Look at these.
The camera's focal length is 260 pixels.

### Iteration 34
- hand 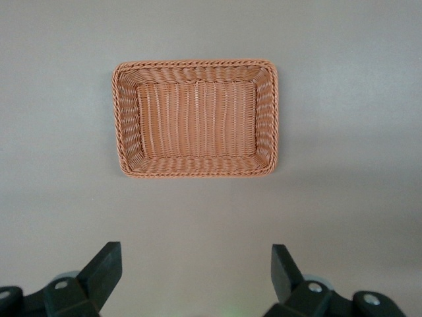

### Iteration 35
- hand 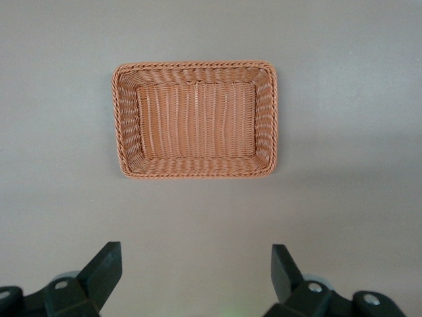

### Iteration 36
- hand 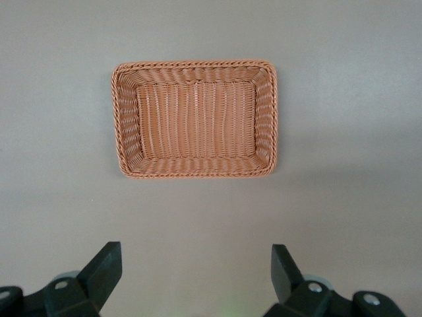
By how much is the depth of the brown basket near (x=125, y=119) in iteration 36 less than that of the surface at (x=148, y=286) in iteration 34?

113 millimetres

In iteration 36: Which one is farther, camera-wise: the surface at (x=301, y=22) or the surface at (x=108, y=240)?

the surface at (x=108, y=240)

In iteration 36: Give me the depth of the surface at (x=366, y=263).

659 millimetres

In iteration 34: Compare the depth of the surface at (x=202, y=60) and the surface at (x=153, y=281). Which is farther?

the surface at (x=153, y=281)

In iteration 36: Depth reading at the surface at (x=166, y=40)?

573 millimetres

